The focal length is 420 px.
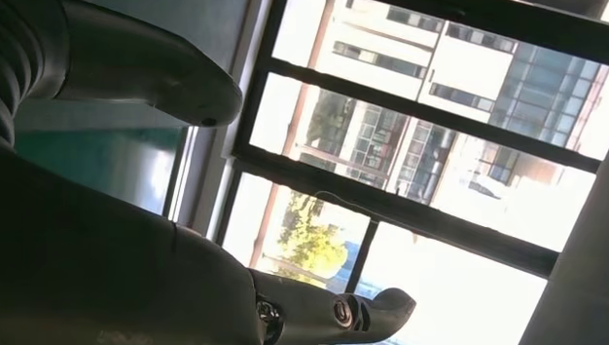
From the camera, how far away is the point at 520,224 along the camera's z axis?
2118mm

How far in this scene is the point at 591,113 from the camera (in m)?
2.014

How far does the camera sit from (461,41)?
7.043 ft

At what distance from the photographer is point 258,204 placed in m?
2.380

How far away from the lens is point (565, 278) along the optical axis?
1.932m

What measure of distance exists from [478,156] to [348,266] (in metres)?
0.891

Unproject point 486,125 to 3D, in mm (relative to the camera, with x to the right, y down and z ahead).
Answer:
(922, -236, 2134)

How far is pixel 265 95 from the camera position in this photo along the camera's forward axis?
2.391 m

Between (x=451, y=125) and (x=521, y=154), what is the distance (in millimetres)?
372

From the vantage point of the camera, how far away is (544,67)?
81.08 inches

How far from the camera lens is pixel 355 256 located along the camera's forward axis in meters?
2.274

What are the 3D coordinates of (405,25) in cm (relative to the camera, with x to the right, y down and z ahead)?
(52.0, -75.4, 220.7)

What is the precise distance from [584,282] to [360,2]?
1755 millimetres

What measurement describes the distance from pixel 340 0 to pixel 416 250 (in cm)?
139.4

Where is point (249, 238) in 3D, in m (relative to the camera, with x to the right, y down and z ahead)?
(-0.316, 0.380, 2.398)

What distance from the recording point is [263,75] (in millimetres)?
2335

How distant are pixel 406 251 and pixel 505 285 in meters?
0.524

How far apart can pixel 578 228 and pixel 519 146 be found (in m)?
0.470
